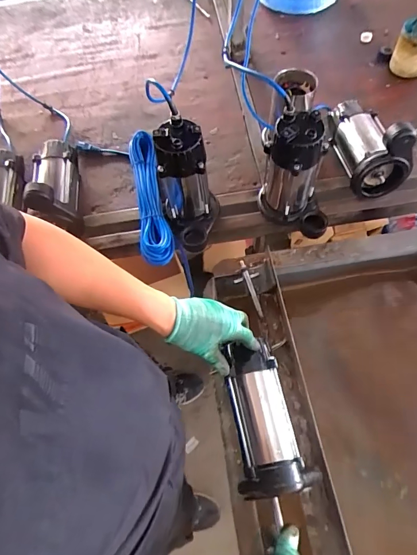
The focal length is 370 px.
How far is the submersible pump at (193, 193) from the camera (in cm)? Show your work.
Edges: (170, 119), (201, 251)
Actual size ≈ 27.0 cm
Size in the image = √((201 − 170)² + (251 − 119)²) = 136 px
Depth = focal length × actual size / size in the image = 370 × 27.0 / 136 = 73.5 cm
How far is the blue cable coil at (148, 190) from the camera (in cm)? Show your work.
Edges: (142, 130), (160, 266)
Actual size ≈ 31.3 cm
Size in the image = √((160 − 142)² + (266 − 130)²) = 137 px
Depth = focal length × actual size / size in the image = 370 × 31.3 / 137 = 84.5 cm
